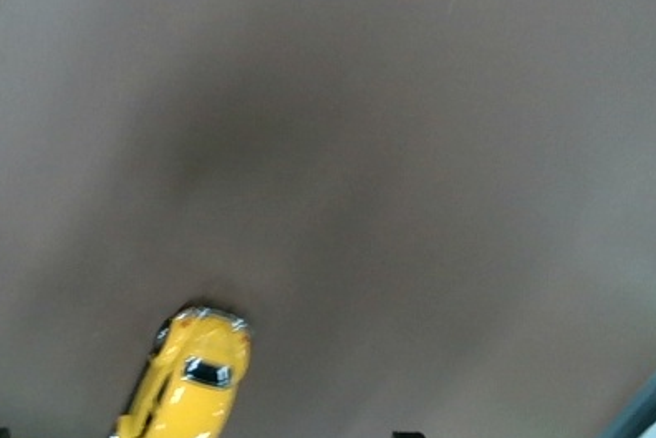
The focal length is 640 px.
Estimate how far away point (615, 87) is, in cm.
33.9
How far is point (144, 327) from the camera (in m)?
0.34
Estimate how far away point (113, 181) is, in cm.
30.2
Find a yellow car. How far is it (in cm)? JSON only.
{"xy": [178, 410], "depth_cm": 31.4}
